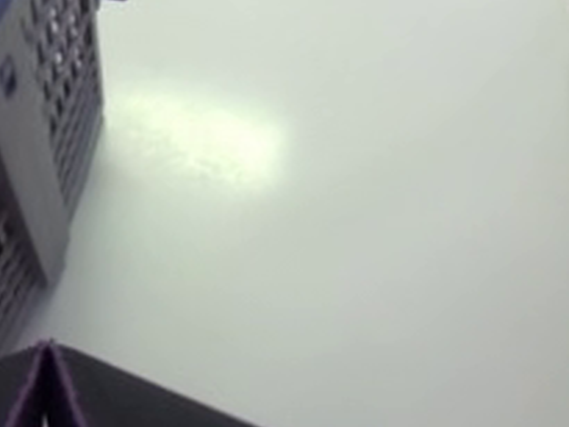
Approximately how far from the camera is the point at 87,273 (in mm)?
207

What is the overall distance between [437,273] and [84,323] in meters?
0.13

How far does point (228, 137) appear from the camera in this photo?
0.799 ft

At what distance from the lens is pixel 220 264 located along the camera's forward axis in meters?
0.22

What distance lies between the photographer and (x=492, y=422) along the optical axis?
0.21m

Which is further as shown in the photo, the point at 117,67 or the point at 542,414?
the point at 117,67

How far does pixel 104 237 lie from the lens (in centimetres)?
21.5

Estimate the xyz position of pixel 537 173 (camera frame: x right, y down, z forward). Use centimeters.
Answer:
(11.5, -1.6, 26.6)

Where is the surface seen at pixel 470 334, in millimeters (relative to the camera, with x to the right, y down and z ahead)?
(71, 43, 225)

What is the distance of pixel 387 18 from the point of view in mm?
292

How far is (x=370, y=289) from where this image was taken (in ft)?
0.74

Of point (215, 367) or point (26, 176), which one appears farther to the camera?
point (215, 367)

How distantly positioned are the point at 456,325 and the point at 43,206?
0.497ft

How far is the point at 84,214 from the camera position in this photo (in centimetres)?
21.7

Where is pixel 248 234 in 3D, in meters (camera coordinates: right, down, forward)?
(-0.013, 0.007, 0.226)

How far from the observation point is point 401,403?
0.21 m

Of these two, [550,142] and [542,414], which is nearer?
[542,414]

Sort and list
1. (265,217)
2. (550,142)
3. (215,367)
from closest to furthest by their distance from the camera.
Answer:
(215,367) < (265,217) < (550,142)

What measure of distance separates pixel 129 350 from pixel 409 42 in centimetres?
18.8

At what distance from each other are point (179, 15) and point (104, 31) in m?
0.04

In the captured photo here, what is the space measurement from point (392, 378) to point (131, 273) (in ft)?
0.32

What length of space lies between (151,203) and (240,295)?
0.153 feet

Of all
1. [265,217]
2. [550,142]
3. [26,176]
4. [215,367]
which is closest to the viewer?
[26,176]
